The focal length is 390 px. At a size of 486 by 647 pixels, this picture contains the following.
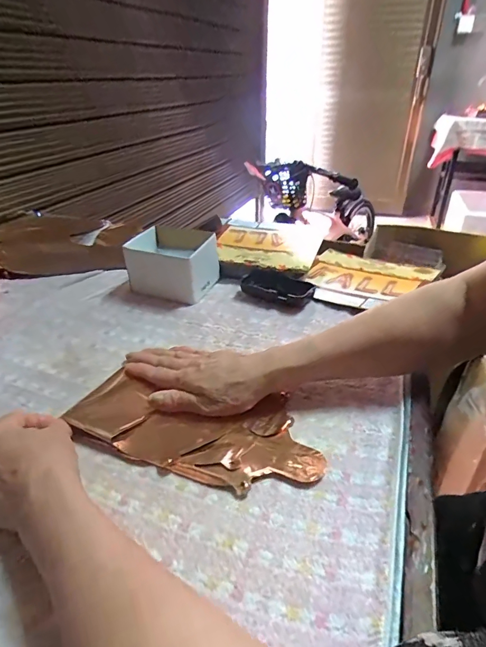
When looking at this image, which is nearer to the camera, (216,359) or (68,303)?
(216,359)

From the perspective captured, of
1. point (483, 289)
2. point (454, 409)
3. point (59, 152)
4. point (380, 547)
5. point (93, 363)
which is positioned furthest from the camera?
point (59, 152)

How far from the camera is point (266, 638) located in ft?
0.794

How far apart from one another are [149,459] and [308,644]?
0.600 ft

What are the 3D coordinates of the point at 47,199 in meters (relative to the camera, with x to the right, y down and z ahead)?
(-0.476, -0.303, 0.948)

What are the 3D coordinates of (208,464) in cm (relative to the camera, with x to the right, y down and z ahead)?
(-3.1, 12.6, 34.7)

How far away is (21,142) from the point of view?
0.879 metres

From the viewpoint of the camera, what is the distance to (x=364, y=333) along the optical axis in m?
0.387

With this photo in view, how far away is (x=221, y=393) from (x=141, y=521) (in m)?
0.132

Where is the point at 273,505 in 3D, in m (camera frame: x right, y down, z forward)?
(0.025, 0.149, 0.317)

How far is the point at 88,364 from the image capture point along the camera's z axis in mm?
474

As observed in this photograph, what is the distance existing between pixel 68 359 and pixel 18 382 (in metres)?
0.059

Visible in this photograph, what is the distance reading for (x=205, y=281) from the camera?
59.8cm

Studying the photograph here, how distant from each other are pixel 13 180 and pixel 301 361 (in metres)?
0.825

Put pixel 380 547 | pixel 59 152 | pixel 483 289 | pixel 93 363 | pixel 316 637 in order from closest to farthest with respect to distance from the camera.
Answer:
pixel 316 637 < pixel 380 547 < pixel 483 289 < pixel 93 363 < pixel 59 152

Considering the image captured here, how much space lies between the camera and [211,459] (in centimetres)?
35.0

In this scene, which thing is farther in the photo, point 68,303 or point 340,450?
point 68,303

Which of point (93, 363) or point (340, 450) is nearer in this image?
point (340, 450)

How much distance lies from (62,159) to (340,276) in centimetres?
79.1

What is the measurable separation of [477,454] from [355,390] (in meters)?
0.450

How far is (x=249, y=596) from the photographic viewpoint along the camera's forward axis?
263mm

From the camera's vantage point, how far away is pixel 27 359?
1.591ft

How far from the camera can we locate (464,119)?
92.20 inches
